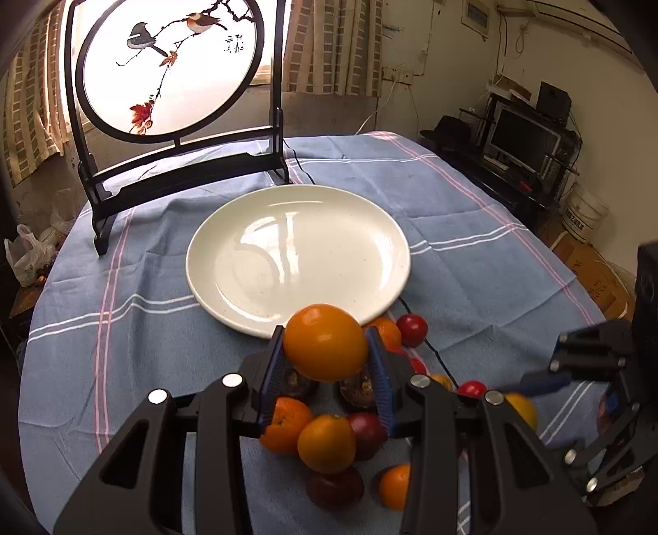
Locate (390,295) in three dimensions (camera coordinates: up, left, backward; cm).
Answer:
(-2.4, -6.2, -23.2)

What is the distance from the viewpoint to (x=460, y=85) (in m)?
1.02

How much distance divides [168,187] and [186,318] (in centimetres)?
25.3

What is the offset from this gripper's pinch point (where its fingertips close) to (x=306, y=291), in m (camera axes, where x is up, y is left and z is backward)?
(0.013, 0.020, -0.134)

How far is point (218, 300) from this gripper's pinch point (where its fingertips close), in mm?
148

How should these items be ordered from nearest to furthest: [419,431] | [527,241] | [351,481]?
[419,431]
[351,481]
[527,241]

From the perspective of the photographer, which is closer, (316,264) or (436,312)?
(436,312)

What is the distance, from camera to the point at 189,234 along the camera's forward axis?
1.066 feet

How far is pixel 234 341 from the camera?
220mm

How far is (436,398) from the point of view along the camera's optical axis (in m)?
0.06

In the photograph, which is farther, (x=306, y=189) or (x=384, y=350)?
(x=306, y=189)

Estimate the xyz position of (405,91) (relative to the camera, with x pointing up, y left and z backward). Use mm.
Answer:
(928, -414, -1019)

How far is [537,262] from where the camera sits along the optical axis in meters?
0.33

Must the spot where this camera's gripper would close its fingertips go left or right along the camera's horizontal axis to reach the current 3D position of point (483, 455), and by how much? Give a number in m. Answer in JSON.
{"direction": "right", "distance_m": 0.044}

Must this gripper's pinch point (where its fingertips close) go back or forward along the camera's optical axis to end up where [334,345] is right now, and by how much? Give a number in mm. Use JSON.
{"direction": "back", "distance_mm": 35}

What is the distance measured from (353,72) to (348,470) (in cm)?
111.7

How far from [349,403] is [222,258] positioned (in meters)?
0.22

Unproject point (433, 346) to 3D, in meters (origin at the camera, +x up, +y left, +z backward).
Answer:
(-0.077, -0.110, -0.231)

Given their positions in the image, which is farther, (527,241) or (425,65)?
(425,65)

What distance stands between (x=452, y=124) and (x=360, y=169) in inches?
36.14

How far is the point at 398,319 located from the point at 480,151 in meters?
1.29

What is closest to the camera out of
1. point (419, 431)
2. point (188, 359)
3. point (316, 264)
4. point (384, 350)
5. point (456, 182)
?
point (419, 431)

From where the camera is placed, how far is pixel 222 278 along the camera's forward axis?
26.6 cm

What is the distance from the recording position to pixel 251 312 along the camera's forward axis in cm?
23.8

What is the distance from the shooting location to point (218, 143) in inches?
13.59

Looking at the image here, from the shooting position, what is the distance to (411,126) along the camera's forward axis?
1.16m
